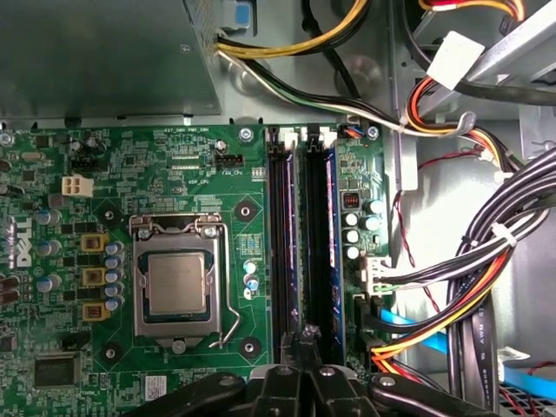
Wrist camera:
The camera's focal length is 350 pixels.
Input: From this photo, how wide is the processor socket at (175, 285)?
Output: 3.1 cm.
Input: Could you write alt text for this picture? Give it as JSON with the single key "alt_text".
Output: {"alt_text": "Overhead view inside an open desktop computer, showing a green board with a processor, memory modules and bundled cables, with a black gripper at the bottom edge."}
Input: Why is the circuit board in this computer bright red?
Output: The circuit board is actually green, not red.
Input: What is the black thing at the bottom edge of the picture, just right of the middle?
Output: It is a black mechanical gripper, apparently the one belonging to the camera's robot or hand-held tool.
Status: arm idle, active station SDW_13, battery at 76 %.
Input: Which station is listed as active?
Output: SDW_13
